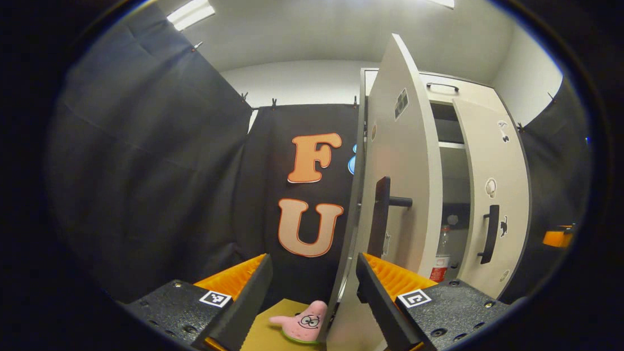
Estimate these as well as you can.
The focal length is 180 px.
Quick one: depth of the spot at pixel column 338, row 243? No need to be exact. Looks like 75cm.
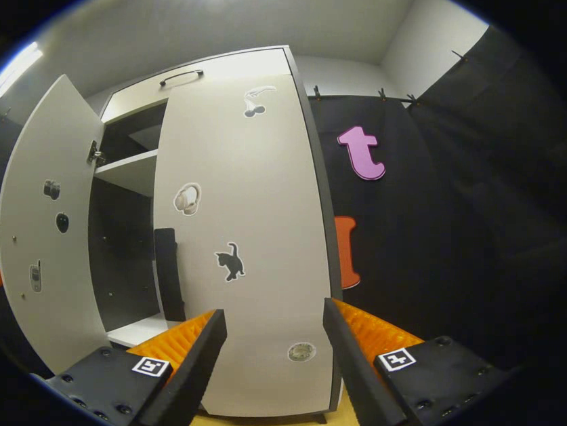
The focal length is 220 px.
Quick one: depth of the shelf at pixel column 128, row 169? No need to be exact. Looks like 38cm.
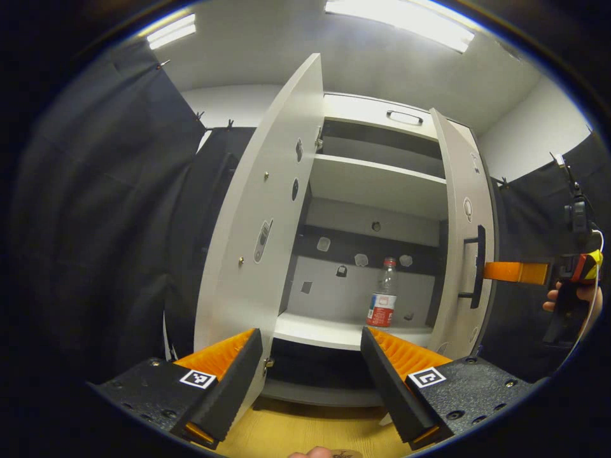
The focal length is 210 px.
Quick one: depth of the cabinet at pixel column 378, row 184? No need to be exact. Looks like 52cm.
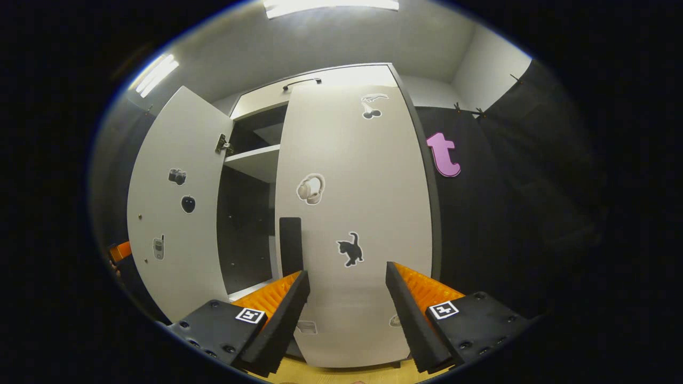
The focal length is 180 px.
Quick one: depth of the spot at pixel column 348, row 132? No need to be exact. Looks like 28cm.
